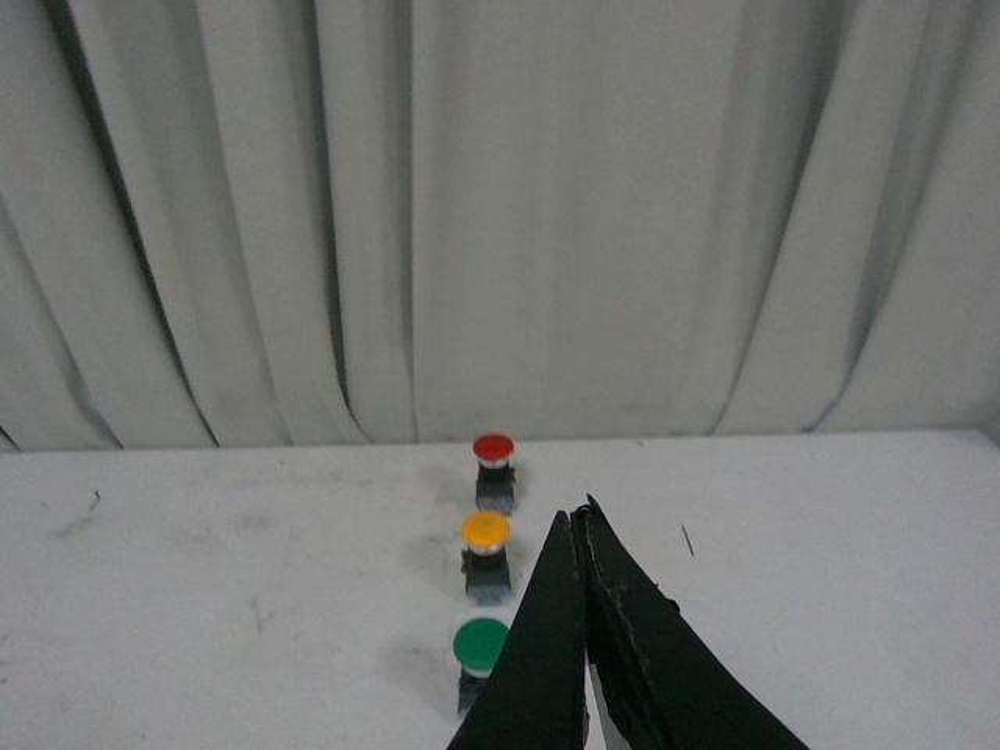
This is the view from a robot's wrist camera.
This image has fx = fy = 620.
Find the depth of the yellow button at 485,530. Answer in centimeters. Depth: 47.5 centimeters.
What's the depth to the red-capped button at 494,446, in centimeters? It's 57.2 centimeters away.
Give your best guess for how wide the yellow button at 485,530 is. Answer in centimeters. My estimate is 3.5 centimeters.
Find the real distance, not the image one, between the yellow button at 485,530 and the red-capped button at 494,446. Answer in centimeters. Approximately 11.1 centimeters.
